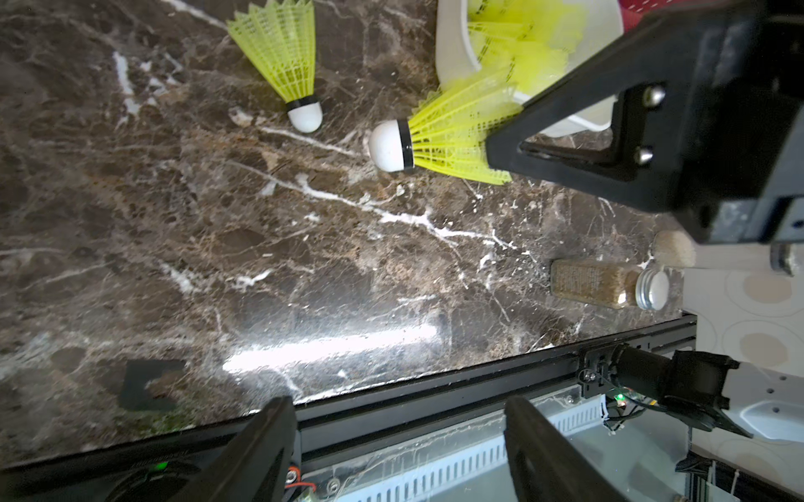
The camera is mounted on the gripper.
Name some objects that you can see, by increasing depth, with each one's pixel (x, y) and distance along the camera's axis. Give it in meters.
white plastic container: [456, 59], 0.259 m
glass spice jar: [614, 285], 0.327 m

